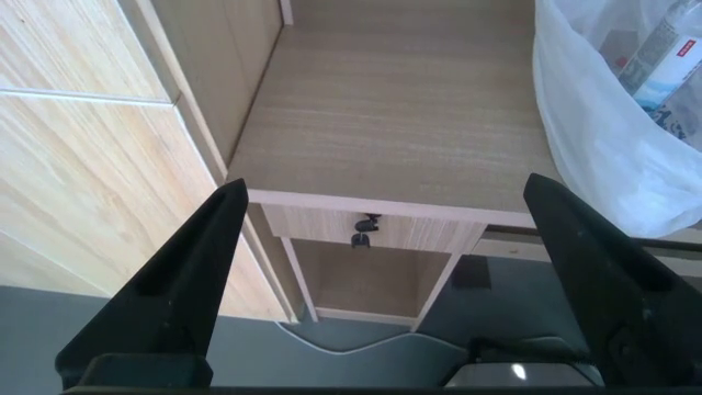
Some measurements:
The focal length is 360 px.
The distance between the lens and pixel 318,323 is 99.3 cm.
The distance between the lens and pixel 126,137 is 36.5 cm.
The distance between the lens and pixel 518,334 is 96.9 cm.
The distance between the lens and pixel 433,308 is 101.0 cm.
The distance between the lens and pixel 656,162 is 29.9 cm.
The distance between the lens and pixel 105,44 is 27.5 cm.
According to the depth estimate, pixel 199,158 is 38.1 cm from the camera.
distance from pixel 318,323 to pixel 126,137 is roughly 75.0 cm
